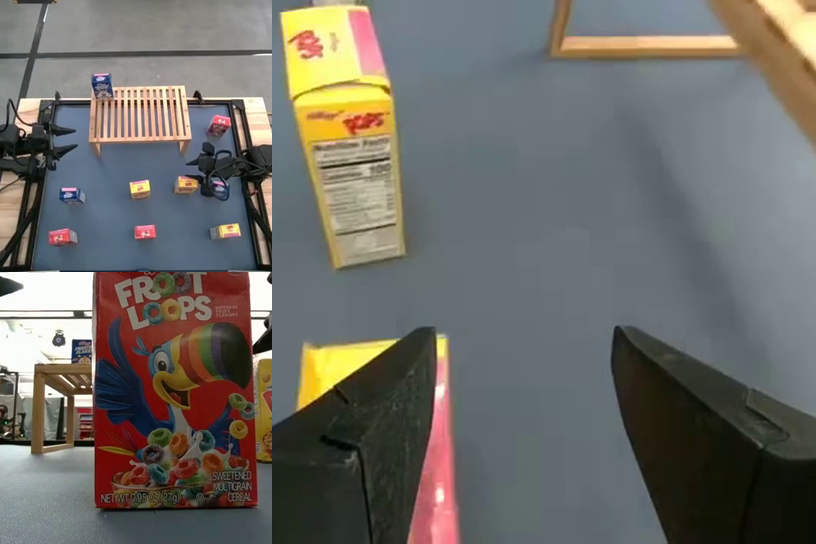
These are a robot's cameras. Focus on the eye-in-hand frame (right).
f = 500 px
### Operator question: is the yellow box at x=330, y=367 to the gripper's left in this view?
Yes.

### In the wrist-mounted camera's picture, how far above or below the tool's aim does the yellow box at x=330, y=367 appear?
1.9 cm down.

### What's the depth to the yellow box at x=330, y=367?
13.9 cm.

